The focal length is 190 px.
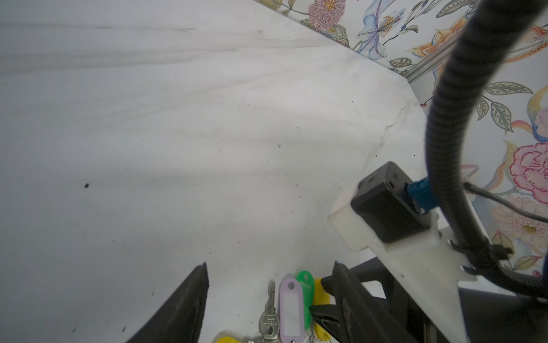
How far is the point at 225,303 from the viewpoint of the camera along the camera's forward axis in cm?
15.6

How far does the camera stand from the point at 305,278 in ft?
0.64

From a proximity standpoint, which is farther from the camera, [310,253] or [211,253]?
[310,253]

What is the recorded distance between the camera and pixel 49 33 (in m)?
0.16

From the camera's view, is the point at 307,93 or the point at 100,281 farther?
the point at 307,93

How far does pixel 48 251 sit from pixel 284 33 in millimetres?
412

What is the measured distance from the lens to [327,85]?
373 mm

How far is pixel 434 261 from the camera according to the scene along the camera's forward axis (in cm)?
10.6

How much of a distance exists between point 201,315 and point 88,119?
0.17 metres

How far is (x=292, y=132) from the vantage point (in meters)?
0.27

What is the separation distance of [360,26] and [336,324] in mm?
602

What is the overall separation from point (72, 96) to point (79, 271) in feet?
0.41

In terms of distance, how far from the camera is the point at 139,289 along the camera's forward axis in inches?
5.24

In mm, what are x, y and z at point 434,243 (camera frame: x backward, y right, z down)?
(-93, 79, 35)

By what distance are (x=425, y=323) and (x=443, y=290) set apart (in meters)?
0.03

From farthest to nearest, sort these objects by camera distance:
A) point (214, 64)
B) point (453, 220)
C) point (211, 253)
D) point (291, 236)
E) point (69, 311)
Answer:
point (214, 64) → point (291, 236) → point (211, 253) → point (69, 311) → point (453, 220)

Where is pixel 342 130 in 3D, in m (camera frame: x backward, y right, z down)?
(-0.342, 0.127, -0.060)

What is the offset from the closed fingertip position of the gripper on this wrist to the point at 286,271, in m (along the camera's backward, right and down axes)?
(-0.098, 0.016, 0.047)

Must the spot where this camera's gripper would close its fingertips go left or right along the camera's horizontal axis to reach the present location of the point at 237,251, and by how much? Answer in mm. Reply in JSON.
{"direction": "left", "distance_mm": 30}

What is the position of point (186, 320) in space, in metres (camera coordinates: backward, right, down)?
(-0.073, -0.032, 0.055)

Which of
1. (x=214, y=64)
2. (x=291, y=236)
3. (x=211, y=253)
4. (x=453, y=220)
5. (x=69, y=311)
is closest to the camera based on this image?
(x=453, y=220)

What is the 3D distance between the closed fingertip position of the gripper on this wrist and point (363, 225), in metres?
0.06

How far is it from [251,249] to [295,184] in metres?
0.09

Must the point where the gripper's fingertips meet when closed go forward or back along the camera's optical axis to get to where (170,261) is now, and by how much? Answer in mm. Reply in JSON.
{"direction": "forward", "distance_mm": 54}

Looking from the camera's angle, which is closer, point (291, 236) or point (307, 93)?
point (291, 236)

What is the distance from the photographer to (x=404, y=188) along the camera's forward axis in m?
0.10

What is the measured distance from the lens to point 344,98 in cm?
38.8
